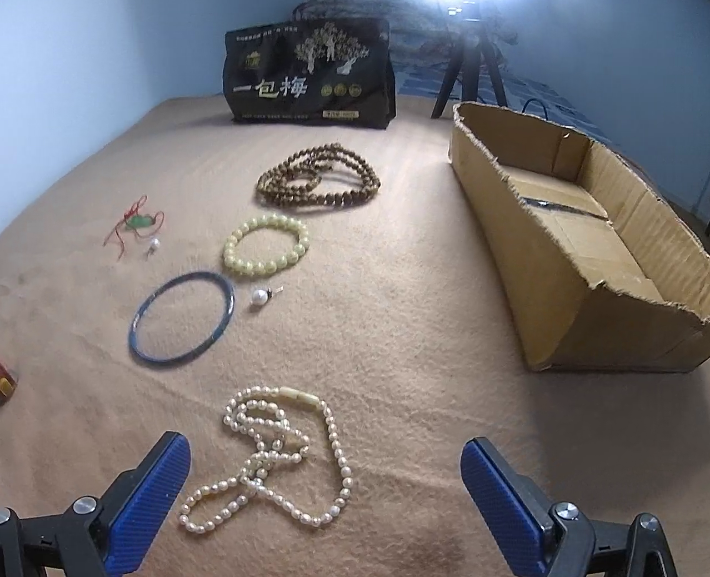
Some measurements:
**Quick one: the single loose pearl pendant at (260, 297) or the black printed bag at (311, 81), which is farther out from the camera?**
black printed bag

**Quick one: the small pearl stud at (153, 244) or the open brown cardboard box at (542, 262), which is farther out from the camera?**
small pearl stud

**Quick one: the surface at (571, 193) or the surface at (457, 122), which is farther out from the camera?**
surface at (571, 193)

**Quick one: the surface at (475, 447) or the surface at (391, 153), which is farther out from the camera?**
surface at (391, 153)

